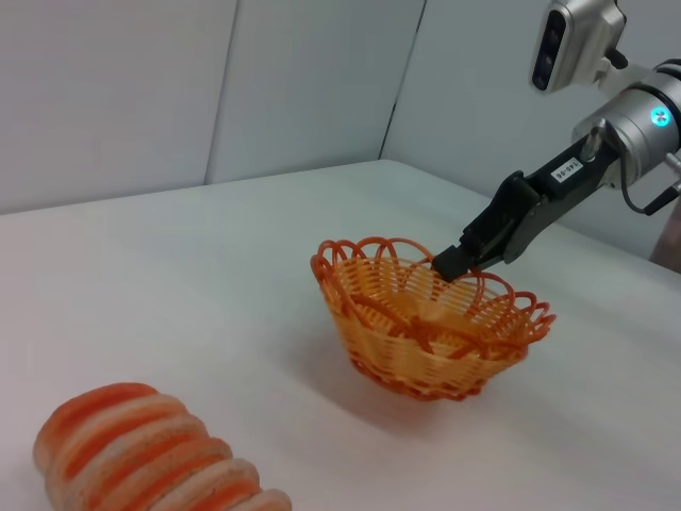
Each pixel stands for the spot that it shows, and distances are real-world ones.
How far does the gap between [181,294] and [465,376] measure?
7.24 inches

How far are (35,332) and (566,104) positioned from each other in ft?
2.21

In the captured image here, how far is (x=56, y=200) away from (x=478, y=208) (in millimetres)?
505

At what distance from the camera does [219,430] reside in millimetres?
301

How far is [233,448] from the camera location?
0.959 feet

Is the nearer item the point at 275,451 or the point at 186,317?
the point at 275,451

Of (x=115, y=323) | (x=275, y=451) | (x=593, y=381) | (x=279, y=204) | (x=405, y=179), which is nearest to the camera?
(x=275, y=451)

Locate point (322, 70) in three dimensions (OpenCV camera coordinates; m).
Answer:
(-0.011, -0.199, 0.689)

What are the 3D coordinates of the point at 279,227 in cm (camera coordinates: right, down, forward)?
(-4.7, -2.7, 55.8)

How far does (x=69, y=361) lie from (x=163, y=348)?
0.05 metres

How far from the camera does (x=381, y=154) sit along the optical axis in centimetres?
92.9

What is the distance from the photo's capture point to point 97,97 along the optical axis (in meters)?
0.46

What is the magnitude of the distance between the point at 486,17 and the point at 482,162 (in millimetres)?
181

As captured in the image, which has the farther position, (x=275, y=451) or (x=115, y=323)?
(x=115, y=323)

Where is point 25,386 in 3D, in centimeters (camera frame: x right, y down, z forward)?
(-13.8, 5.8, 29.3)

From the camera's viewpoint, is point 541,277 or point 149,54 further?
point 541,277

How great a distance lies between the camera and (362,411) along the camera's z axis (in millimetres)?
345

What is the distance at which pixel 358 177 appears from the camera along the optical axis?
2.567 ft

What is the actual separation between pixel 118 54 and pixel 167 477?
334 mm

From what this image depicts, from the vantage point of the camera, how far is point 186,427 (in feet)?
0.79

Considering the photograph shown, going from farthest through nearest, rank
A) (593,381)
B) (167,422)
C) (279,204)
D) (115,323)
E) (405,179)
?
1. (405,179)
2. (279,204)
3. (593,381)
4. (115,323)
5. (167,422)

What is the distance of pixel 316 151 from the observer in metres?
0.75

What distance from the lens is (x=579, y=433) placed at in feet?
1.26
